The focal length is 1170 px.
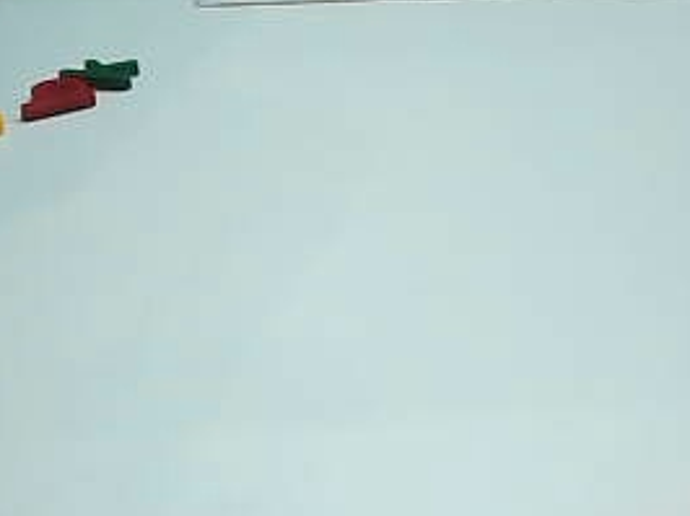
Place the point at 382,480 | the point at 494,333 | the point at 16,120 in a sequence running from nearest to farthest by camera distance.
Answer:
the point at 382,480
the point at 494,333
the point at 16,120

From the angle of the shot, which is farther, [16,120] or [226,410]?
[16,120]

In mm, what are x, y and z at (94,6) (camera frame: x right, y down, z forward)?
(-124, -125, 585)

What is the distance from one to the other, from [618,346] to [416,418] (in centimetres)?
7.2

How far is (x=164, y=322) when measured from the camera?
365mm

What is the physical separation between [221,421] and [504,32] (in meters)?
0.305

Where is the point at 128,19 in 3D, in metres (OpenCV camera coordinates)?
(-0.105, -0.116, 0.572)

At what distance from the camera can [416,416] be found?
12.97 inches

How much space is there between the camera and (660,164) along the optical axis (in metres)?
0.455

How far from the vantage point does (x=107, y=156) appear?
1.493 feet

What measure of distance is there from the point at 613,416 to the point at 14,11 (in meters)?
0.379

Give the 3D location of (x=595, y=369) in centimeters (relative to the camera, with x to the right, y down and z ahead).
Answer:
(7.4, 3.3, 34.8)

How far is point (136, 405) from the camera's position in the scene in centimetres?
33.1

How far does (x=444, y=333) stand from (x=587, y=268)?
0.063m

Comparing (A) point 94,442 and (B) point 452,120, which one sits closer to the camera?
(A) point 94,442

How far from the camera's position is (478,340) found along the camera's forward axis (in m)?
0.359

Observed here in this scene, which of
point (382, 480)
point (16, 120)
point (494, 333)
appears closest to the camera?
point (382, 480)

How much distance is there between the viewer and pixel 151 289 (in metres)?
0.380

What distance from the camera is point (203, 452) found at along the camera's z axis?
1.035 feet

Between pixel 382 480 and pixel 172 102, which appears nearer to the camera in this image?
pixel 382 480

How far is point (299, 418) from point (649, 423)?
0.319 ft

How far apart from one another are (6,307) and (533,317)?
6.53 inches

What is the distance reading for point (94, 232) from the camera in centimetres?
40.9
